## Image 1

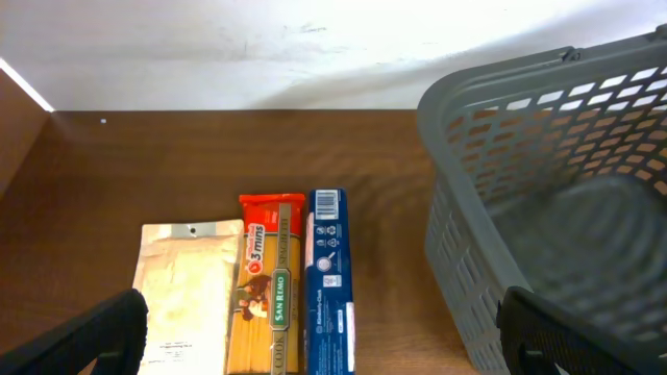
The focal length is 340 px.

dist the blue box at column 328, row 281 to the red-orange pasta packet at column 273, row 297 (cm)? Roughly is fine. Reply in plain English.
The direct distance between the blue box at column 328, row 281 and the red-orange pasta packet at column 273, row 297 works out to 9 centimetres.
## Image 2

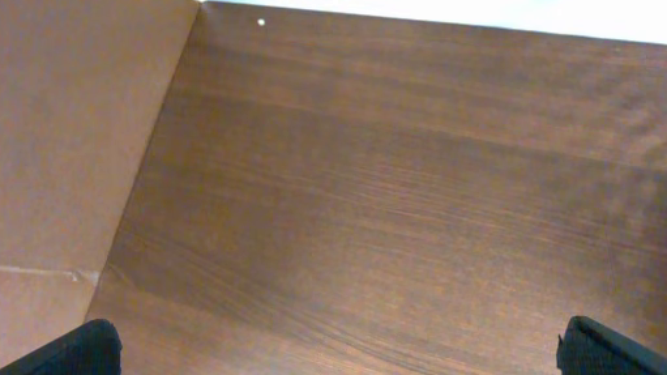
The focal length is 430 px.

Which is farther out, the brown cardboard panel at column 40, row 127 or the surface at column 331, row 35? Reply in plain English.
As for the brown cardboard panel at column 40, row 127 and the surface at column 331, row 35, the farther away is the surface at column 331, row 35.
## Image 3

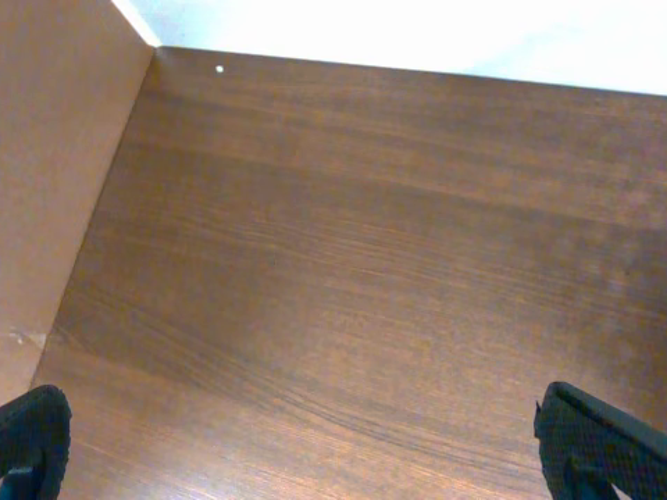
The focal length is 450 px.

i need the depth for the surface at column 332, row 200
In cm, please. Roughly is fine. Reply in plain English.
From where the picture was taken, the surface at column 332, row 200 is about 53 centimetres away.
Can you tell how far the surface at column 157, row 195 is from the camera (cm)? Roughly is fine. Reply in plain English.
The image puts the surface at column 157, row 195 at a depth of 57 centimetres.
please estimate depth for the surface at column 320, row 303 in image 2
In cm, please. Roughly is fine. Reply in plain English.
The surface at column 320, row 303 in image 2 is at a depth of 49 centimetres.
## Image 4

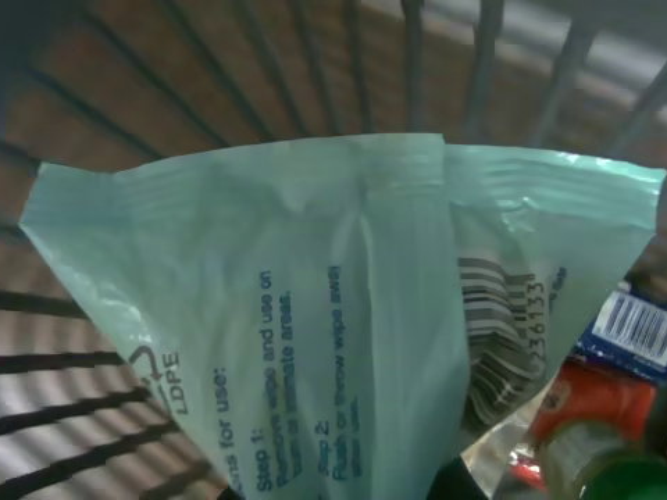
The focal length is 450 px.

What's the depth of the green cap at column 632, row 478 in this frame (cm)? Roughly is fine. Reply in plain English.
Looking through the camera, the green cap at column 632, row 478 is about 22 centimetres away.
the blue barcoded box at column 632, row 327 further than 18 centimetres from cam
Yes
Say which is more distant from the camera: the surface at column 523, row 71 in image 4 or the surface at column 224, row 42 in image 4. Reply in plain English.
Ranking the surface at column 523, row 71 in image 4 and the surface at column 224, row 42 in image 4 by depth, the farther comes out as the surface at column 224, row 42 in image 4.
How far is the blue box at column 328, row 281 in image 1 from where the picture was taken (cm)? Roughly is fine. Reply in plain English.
The estimated depth of the blue box at column 328, row 281 in image 1 from the camera is 42 centimetres.
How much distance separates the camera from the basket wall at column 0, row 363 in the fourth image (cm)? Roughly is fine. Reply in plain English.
The distance between the lens and the basket wall at column 0, row 363 in the fourth image is 23 centimetres.
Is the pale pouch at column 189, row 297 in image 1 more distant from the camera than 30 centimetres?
Yes
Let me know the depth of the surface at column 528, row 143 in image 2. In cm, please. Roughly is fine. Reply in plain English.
Measured from the camera, the surface at column 528, row 143 in image 2 is 48 centimetres away.
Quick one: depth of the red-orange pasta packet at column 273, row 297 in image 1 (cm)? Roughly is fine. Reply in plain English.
The depth at the red-orange pasta packet at column 273, row 297 in image 1 is 45 centimetres.
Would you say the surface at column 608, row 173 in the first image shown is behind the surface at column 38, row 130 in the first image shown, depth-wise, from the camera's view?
No
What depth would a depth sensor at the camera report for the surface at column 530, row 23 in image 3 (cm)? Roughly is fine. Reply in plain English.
The surface at column 530, row 23 in image 3 sits 44 centimetres from the camera.
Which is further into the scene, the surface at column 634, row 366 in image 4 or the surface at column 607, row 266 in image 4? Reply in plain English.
From the camera's viewpoint, the farther of the surface at column 634, row 366 in image 4 and the surface at column 607, row 266 in image 4 is the surface at column 634, row 366 in image 4.
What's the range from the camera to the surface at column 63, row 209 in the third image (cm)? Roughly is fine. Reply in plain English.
Relative to the camera, the surface at column 63, row 209 in the third image sits at a depth of 54 centimetres.
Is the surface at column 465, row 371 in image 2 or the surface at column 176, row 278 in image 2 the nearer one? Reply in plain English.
Comparing the surface at column 465, row 371 in image 2 and the surface at column 176, row 278 in image 2, the smaller distance from the camera belongs to the surface at column 465, row 371 in image 2.
